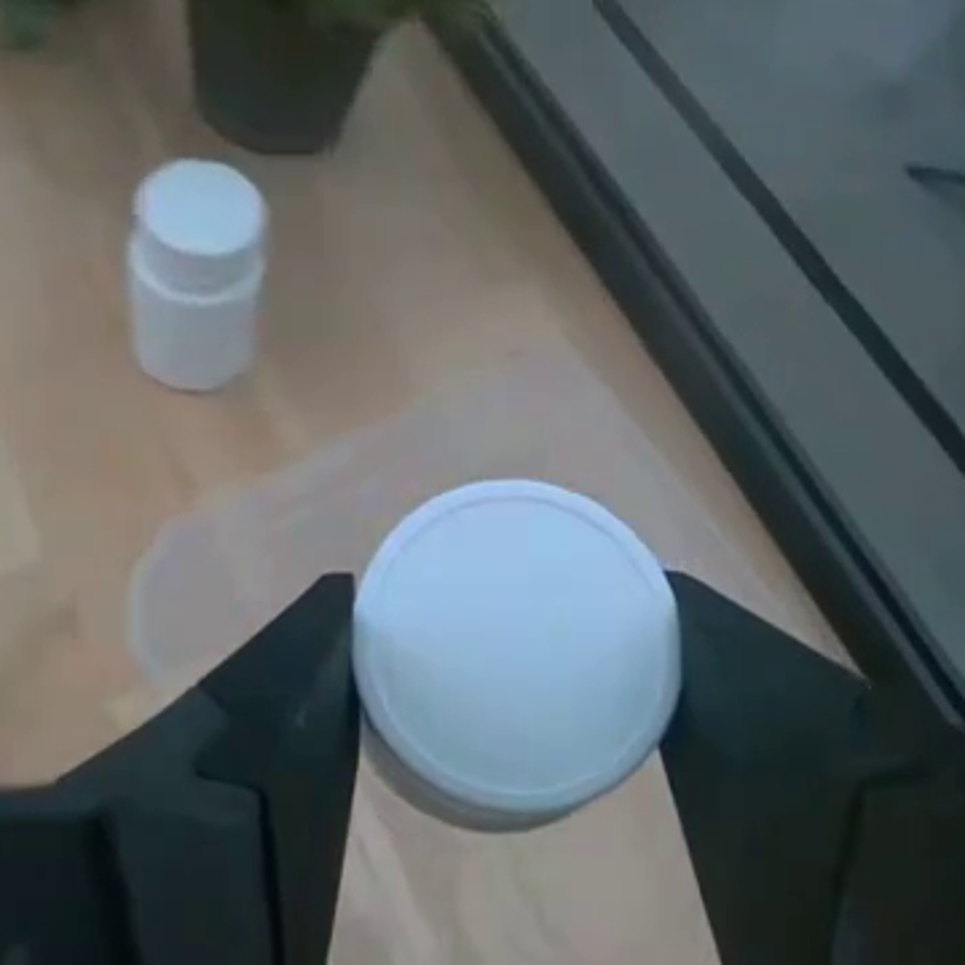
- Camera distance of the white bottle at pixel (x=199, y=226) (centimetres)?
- 24.6 centimetres.
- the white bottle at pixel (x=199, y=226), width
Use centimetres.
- 3.9 centimetres.
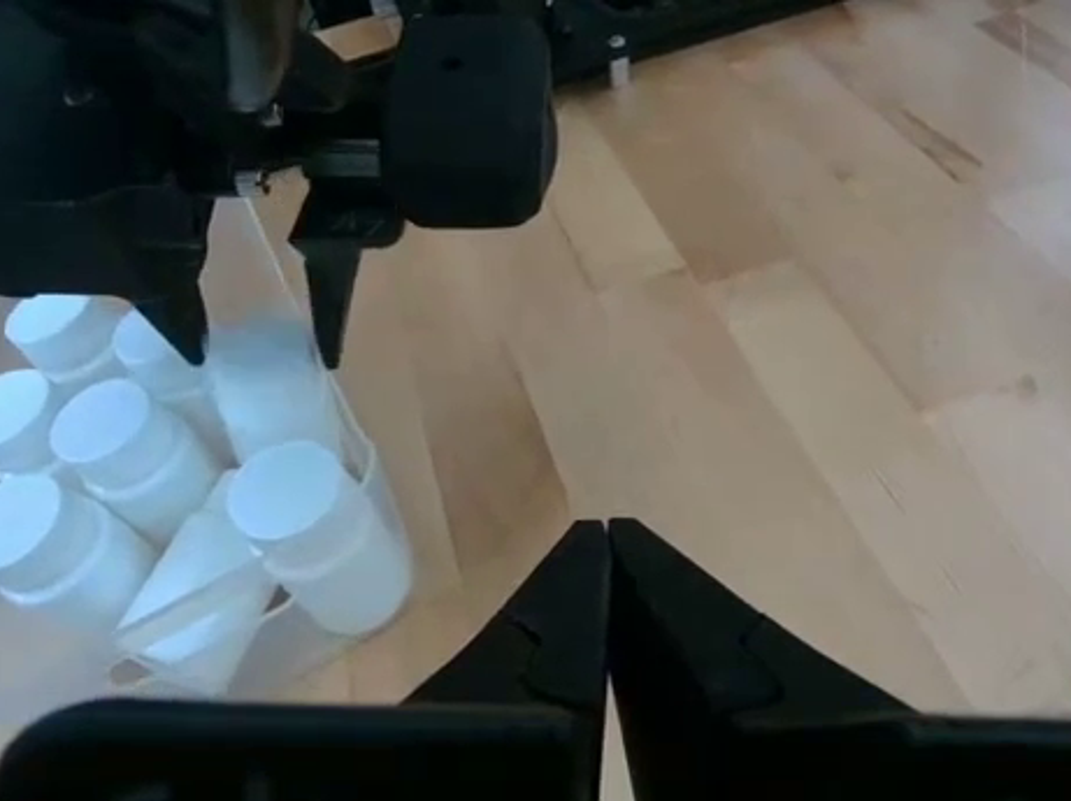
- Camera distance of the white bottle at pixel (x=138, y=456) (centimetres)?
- 25.9 centimetres.
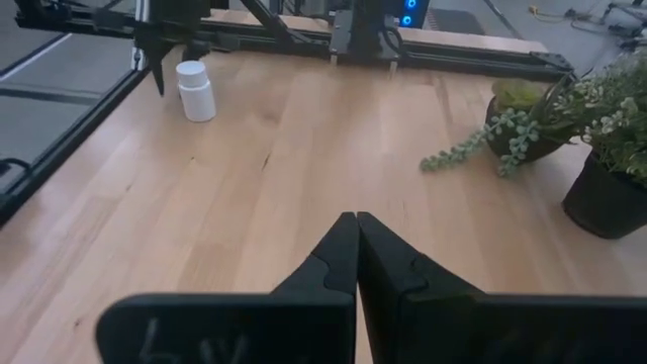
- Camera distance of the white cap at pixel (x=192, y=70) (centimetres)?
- 40.3 centimetres.
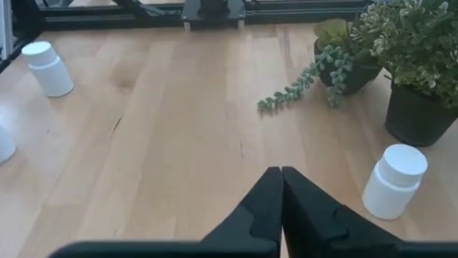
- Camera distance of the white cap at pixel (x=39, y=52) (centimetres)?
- 39.7 centimetres.
